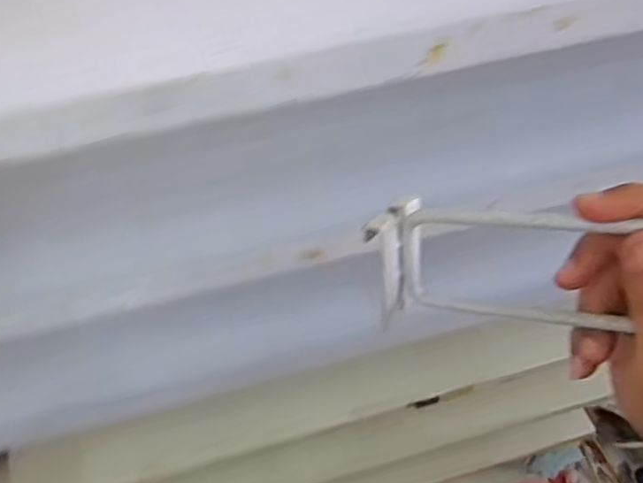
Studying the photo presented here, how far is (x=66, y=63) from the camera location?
1.960 ft

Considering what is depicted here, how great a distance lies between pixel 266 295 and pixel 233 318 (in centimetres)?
4.1

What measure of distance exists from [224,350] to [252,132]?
0.734 feet

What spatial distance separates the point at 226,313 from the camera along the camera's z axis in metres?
0.670

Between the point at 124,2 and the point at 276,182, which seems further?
the point at 276,182

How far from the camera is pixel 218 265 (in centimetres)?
66.8

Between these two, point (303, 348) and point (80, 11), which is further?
point (303, 348)

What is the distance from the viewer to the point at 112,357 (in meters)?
0.639

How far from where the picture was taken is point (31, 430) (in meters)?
0.648

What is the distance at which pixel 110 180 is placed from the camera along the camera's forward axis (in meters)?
0.627

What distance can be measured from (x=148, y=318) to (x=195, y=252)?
0.267 feet

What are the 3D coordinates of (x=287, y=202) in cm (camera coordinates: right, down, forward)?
(-3.6, -4.0, 67.9)

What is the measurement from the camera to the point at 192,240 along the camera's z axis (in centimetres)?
65.8

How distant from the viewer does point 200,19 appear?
63.2 centimetres

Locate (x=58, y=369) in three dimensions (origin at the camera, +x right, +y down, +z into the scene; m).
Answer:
(-0.262, 0.127, 0.634)

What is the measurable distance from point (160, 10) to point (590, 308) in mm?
492

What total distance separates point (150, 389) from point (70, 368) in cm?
8.2

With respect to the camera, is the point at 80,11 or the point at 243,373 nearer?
the point at 80,11

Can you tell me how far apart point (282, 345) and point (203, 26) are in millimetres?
325

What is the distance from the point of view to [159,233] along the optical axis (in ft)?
2.122

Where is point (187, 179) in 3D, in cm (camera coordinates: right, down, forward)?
(-13.4, -6.2, 65.4)
